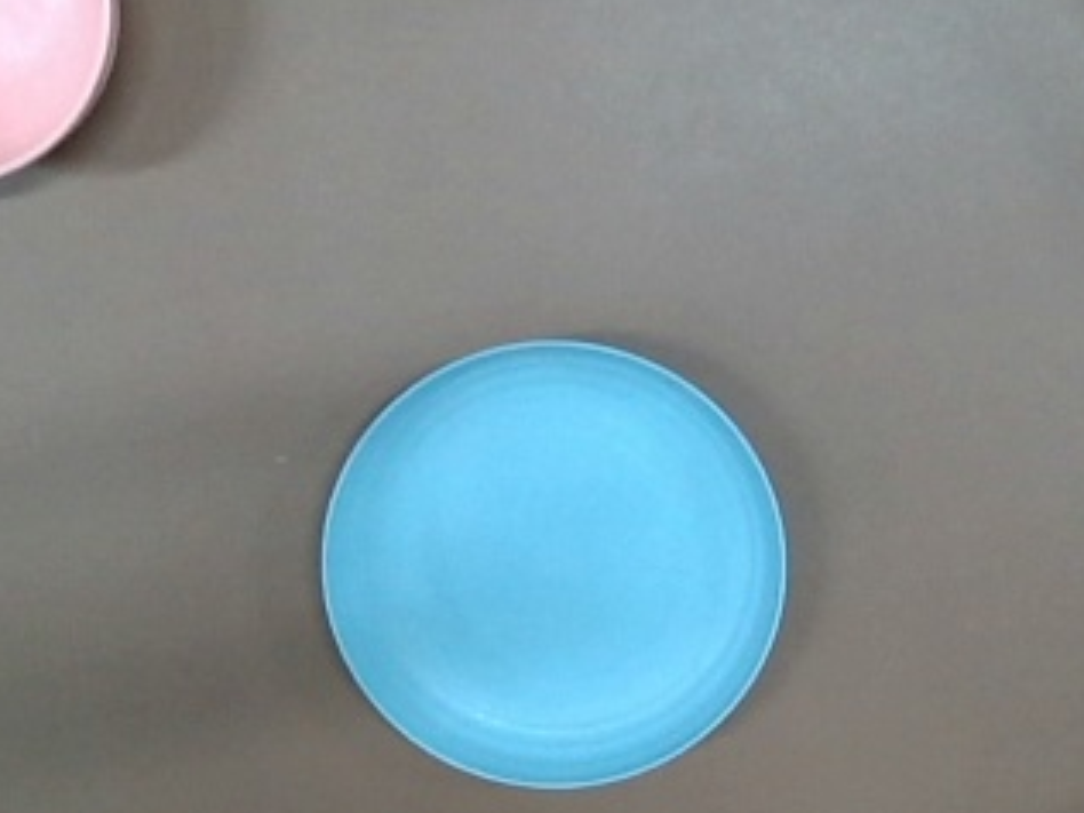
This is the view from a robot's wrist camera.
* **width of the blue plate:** 20.1 cm
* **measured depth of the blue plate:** 58.5 cm
